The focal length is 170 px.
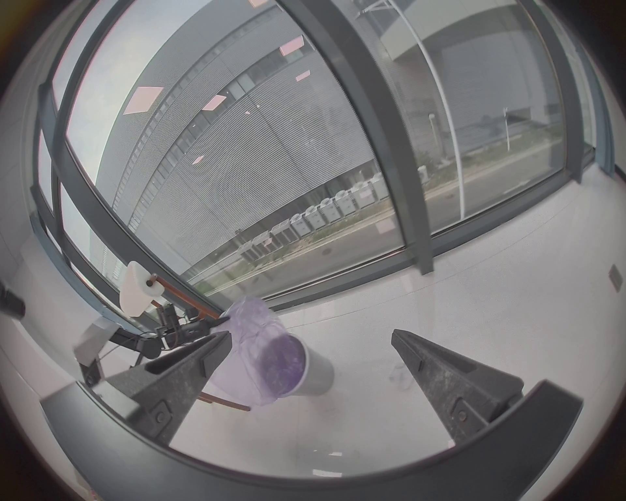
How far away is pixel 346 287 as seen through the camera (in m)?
0.868

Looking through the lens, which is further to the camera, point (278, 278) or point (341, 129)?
point (278, 278)

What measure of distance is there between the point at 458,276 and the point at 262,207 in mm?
891

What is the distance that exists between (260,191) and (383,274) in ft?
2.229

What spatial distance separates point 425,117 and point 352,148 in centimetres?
30.4

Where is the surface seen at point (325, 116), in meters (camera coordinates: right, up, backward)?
(0.045, 0.440, -0.470)

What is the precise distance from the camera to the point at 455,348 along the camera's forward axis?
423mm

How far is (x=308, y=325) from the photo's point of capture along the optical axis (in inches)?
33.26

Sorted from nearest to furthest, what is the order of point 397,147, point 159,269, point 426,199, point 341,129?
point 397,147 < point 341,129 < point 426,199 < point 159,269

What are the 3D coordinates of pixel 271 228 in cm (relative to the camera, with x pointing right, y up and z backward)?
(-18.6, 10.1, -75.1)

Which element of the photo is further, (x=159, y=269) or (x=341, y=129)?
(x=159, y=269)

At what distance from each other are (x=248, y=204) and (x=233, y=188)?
0.309 feet

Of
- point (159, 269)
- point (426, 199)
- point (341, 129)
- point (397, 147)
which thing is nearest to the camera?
point (397, 147)

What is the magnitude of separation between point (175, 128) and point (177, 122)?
0.077 feet

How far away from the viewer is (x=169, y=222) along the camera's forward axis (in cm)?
74.4

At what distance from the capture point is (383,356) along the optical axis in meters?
0.556

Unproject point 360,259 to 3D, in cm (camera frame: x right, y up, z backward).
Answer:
(24.5, -4.2, -84.7)

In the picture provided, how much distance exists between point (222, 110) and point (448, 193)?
95.9cm

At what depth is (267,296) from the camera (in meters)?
1.078

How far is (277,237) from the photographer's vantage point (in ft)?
2.566

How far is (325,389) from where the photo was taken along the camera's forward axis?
1.813 feet

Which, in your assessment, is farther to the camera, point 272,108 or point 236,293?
point 236,293

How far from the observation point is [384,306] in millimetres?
698
